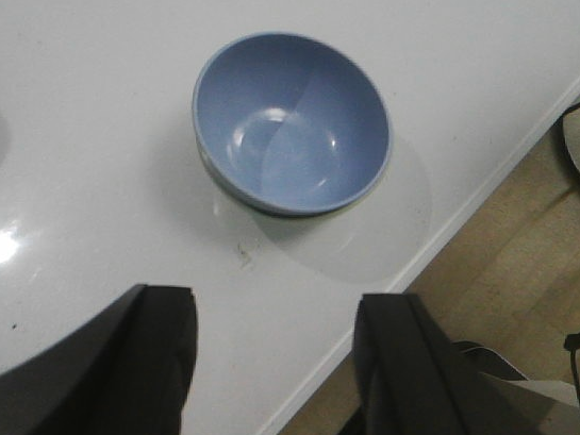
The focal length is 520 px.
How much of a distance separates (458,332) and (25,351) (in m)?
1.05

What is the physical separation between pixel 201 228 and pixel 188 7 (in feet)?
0.69

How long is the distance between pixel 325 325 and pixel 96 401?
0.29 meters

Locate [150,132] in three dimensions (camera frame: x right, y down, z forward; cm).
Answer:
(-11.2, -6.8, 41.6)

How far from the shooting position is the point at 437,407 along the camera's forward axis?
0.265 ft

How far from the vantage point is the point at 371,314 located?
0.344ft

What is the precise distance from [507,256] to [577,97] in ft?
3.02

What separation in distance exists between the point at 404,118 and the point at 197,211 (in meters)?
0.18

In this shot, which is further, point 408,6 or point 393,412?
point 408,6

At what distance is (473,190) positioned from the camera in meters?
0.41

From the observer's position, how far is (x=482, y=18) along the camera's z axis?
1.541 feet

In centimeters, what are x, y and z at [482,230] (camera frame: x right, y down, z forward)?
(47.9, 3.1, 131.6)

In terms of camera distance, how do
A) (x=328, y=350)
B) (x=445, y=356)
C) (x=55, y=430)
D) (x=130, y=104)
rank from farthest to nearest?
1. (x=130, y=104)
2. (x=328, y=350)
3. (x=445, y=356)
4. (x=55, y=430)

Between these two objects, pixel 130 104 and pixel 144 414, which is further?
pixel 130 104

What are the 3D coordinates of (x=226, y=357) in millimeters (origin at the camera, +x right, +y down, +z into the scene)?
(-43, 95, 355)

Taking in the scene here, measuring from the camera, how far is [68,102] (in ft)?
1.39

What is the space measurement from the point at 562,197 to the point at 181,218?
1.26 metres

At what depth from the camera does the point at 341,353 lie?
360 mm

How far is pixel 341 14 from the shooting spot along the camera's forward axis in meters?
0.47

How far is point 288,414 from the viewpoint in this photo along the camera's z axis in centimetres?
34.5

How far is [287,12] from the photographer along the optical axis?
0.47m

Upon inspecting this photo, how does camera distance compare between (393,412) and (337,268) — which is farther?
(337,268)

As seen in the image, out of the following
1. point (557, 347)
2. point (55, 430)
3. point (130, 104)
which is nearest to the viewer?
point (55, 430)
